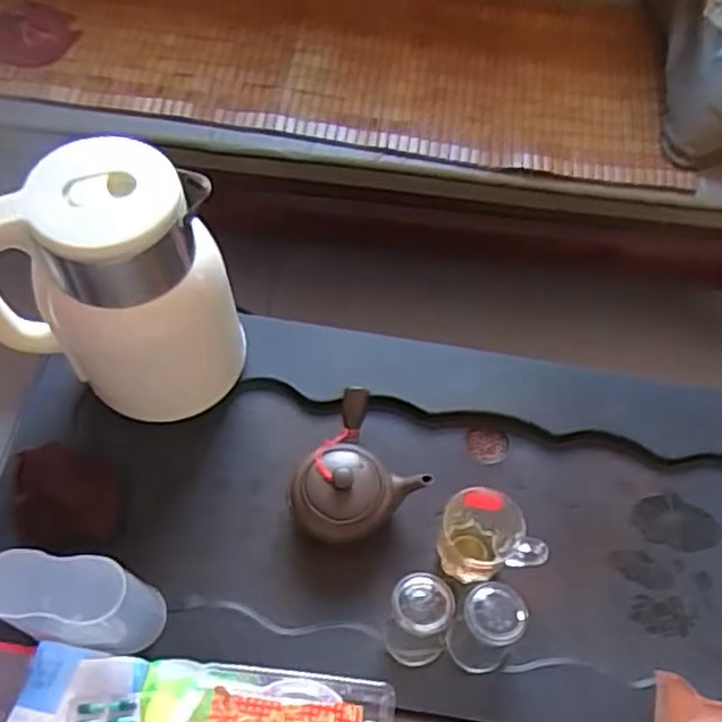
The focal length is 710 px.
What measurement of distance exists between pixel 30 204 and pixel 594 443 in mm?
535

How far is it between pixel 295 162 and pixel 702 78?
0.633 m

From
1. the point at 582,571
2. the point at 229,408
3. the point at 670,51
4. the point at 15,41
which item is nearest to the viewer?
the point at 582,571

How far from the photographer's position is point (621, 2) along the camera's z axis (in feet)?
4.272

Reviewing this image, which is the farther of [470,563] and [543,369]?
[543,369]

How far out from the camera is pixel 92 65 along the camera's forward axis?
3.696 feet

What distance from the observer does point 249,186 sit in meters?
1.145

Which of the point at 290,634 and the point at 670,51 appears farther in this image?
the point at 670,51

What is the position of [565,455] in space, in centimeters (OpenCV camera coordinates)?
(20.6, 9.7, 70.2)

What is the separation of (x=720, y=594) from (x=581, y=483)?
16.0 centimetres

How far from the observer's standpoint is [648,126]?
1148 mm

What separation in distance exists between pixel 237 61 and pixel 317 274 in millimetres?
373

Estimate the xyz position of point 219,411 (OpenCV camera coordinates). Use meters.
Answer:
(-0.139, 0.054, 0.715)

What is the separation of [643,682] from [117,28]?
1.135 m

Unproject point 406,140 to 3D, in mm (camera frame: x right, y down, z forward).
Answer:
(71, -322, 1100)

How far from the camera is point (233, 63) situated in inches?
45.94

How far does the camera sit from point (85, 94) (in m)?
1.072

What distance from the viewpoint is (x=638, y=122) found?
3.792 feet

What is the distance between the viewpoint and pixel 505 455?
705mm

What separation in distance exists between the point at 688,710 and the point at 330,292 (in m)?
0.992

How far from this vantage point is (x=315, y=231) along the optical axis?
1243 mm

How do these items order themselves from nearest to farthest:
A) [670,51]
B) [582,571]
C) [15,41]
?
[582,571] → [15,41] → [670,51]

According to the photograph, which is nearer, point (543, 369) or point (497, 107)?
point (543, 369)
